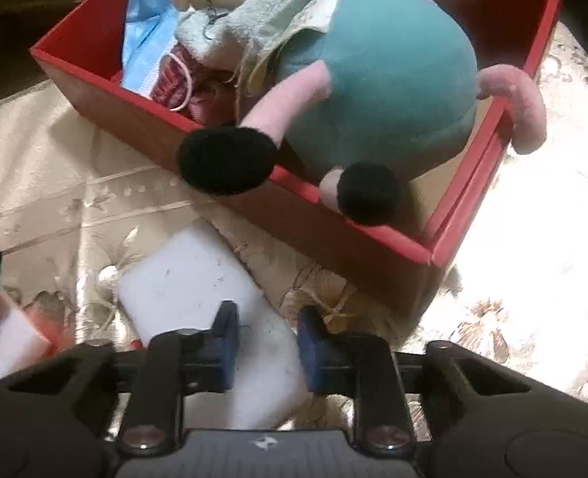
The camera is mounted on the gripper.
Question: what is distance of pixel (1, 111) to the camera
Answer: 30.6 centimetres, roughly.

Question: For this image, determine the depth of pixel (574, 284).
Answer: Roughly 16.4 centimetres from the viewpoint.

Question: What distance separates pixel (518, 236) from the camera?
Answer: The camera is 18.0 centimetres from pixel (518, 236).

Question: Estimate the real-world distance between pixel (249, 306) and pixel (228, 293).
Answer: About 1.3 centimetres.

Question: Pixel (228, 293) and pixel (455, 83): which of them is farther from the lens?
Answer: Pixel (228, 293).

Question: Could you check which is nearer to the camera, pixel (249, 306) or pixel (551, 59)?
Answer: pixel (249, 306)

